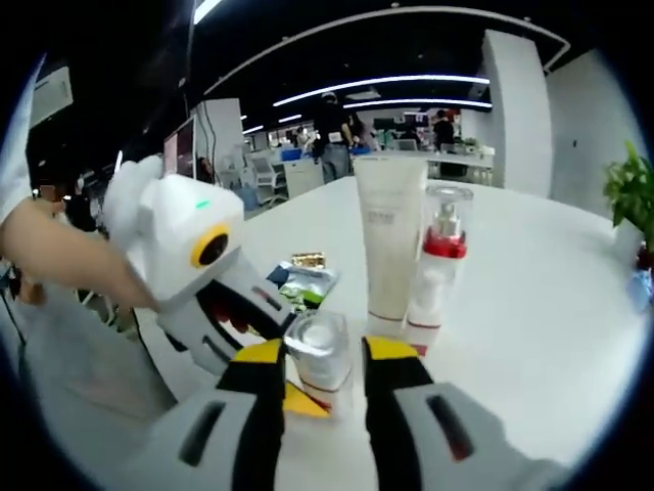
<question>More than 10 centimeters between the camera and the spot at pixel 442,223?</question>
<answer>yep</answer>
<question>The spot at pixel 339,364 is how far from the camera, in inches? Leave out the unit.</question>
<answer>3.9</answer>
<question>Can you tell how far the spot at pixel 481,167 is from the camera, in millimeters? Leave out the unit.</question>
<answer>1723</answer>
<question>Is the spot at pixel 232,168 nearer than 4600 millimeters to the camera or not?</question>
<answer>yep</answer>
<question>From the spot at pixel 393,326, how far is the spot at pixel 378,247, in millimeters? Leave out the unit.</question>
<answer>93</answer>
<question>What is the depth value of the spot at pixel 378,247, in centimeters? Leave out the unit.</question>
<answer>18.0</answer>
